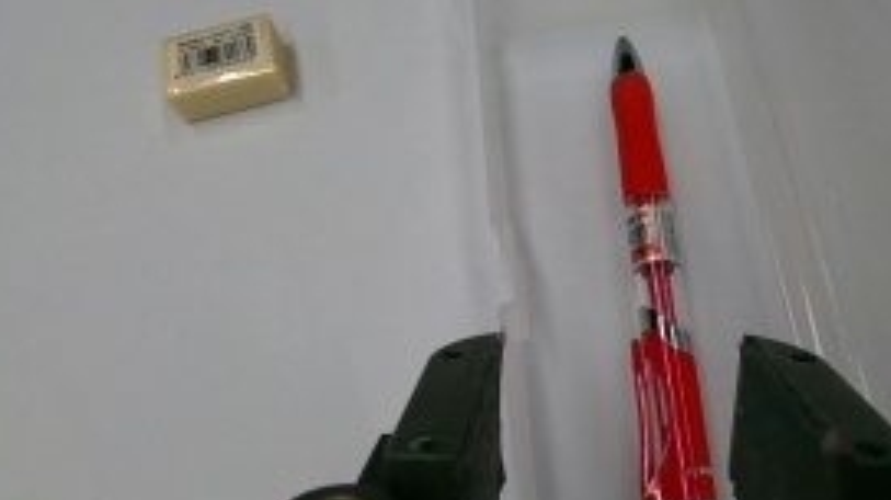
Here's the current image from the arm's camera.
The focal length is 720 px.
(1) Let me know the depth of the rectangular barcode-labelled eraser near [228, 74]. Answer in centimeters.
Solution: 20 centimeters from the camera.
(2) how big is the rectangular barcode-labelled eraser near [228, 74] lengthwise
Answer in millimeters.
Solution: 34 millimeters.
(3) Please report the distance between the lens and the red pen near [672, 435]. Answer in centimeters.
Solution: It's about 16 centimeters away.
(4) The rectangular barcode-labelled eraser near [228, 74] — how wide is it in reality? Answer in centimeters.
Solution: My estimate is 2 centimeters.
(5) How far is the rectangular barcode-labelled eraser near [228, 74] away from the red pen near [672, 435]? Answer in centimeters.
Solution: About 16 centimeters.
